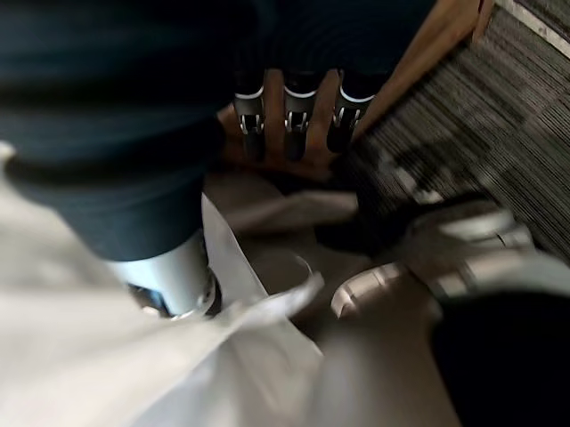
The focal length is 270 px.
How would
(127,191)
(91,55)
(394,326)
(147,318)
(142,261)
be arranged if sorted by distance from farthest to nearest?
1. (394,326)
2. (147,318)
3. (142,261)
4. (127,191)
5. (91,55)

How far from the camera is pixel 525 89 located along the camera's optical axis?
1.934ft

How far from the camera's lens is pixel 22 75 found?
0.042m

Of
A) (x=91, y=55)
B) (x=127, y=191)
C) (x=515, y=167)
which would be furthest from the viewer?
(x=515, y=167)

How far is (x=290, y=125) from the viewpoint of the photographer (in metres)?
0.179

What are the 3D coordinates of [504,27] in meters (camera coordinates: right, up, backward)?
(0.532, 0.462, -0.615)

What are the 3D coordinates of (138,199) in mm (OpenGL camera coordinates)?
(-35, 6, -67)

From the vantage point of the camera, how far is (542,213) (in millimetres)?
554

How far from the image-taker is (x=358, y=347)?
19.2 cm

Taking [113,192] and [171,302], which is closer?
[113,192]

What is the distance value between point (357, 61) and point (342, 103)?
7.3 centimetres

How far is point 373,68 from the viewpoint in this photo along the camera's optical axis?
7.5cm

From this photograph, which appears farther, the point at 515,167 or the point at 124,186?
the point at 515,167

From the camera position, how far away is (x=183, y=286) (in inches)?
4.05

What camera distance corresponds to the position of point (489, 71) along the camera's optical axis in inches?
24.41

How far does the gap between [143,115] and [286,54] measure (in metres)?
0.036

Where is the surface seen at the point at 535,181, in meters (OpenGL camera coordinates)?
(0.548, 0.091, -0.565)

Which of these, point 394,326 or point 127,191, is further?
point 394,326

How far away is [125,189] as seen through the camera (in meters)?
0.062

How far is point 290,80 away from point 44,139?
112 millimetres

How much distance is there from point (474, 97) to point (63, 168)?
0.812 metres

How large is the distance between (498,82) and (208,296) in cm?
80.6

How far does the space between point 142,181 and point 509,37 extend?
895 millimetres
